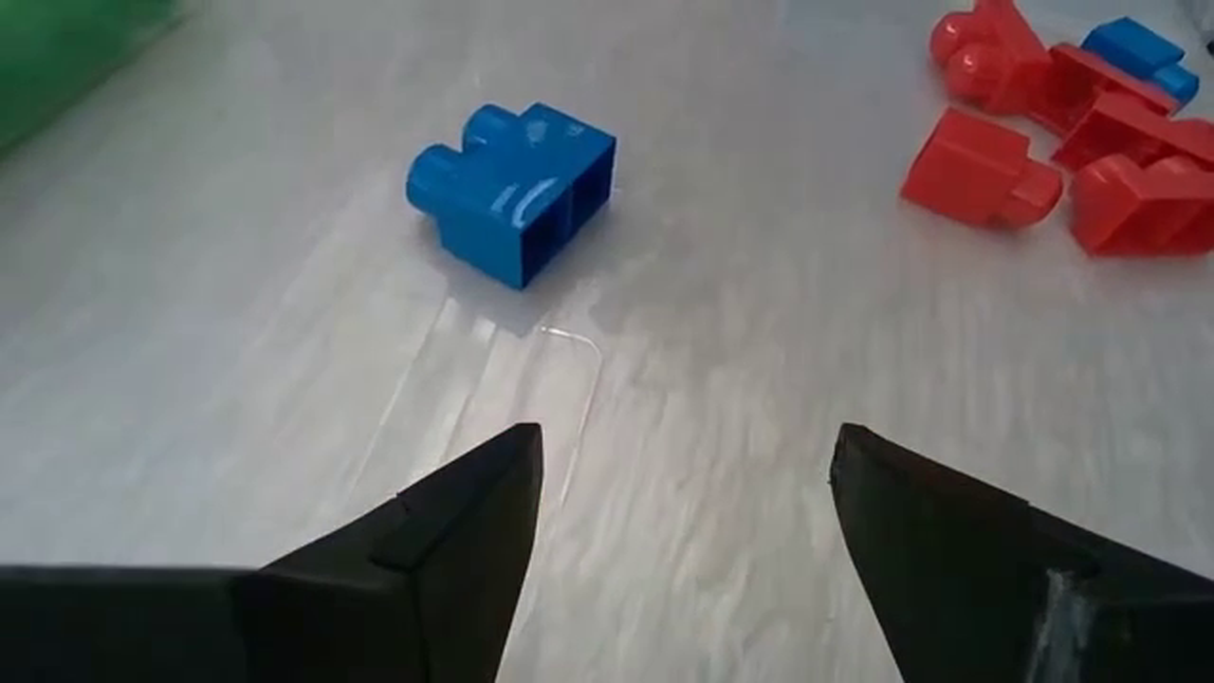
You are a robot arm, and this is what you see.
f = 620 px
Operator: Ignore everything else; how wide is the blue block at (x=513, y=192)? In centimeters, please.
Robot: It's about 6.8 centimetres across.
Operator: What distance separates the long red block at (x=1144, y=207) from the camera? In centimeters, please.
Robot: 25.1 centimetres.
